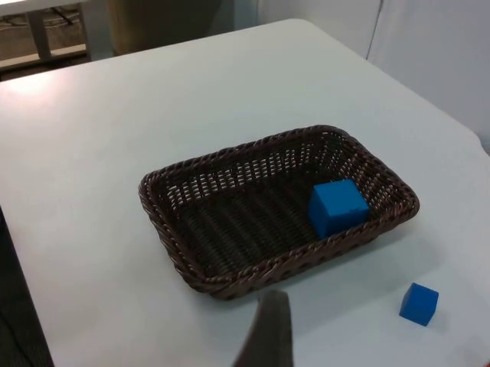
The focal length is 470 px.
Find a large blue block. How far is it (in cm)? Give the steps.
Pixel: (338, 206)
Edges: (308, 216), (361, 195)
Size in the image = √((361 - 308)² + (216 - 195)²) = 57 px
True size ≈ 6.9 cm
Depth = focal length · true size / size in the image = 470 · 6.9 / 57 = 56.9 cm
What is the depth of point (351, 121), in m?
0.776
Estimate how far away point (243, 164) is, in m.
0.606
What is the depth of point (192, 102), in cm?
78.4
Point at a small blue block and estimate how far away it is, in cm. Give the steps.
Pixel: (420, 303)
Edges: (412, 321), (426, 287)
Size in the image = √((426 - 412)² + (321 - 287)²) = 37 px
True size ≈ 4.0 cm
Depth = focal length · true size / size in the image = 470 · 4.0 / 37 = 50.8 cm
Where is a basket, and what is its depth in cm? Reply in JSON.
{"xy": [164, 221], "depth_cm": 49.6}
